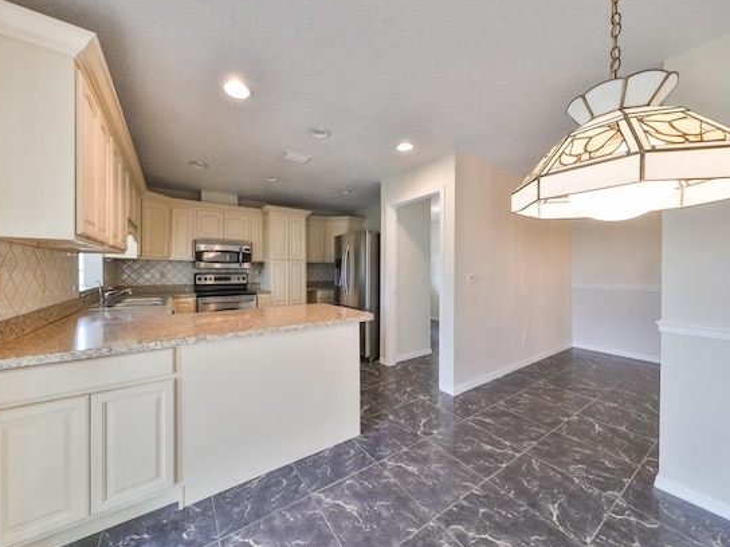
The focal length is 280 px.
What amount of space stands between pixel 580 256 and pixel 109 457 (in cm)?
549

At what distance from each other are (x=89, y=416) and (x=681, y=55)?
3436 millimetres

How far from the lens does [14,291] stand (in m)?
1.33

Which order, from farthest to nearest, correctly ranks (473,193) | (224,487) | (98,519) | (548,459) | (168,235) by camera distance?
(168,235), (473,193), (548,459), (224,487), (98,519)

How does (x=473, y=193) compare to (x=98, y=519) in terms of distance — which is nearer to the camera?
(x=98, y=519)

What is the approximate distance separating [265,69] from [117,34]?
2.26ft

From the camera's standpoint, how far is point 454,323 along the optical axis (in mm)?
2823

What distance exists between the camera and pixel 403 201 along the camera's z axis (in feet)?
11.0

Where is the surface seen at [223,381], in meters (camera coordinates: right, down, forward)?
(-0.80, 0.60, 1.53)

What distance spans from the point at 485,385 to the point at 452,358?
1.97 ft

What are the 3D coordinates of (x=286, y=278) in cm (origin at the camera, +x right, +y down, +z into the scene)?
(-128, 6, 440)

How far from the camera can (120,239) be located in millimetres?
1978

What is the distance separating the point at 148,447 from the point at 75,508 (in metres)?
0.32

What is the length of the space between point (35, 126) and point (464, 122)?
2488mm

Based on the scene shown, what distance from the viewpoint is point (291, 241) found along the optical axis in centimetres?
443

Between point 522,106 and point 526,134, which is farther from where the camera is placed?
point 526,134

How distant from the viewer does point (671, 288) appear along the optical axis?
1674 millimetres

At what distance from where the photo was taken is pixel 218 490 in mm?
1535

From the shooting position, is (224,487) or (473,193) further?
(473,193)

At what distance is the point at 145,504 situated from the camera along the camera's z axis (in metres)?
1.36

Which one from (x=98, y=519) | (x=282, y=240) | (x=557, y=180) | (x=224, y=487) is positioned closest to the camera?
(x=557, y=180)

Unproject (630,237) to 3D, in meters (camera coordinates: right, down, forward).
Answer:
(3.49, -0.48, 4.02)

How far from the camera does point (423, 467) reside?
1821 mm
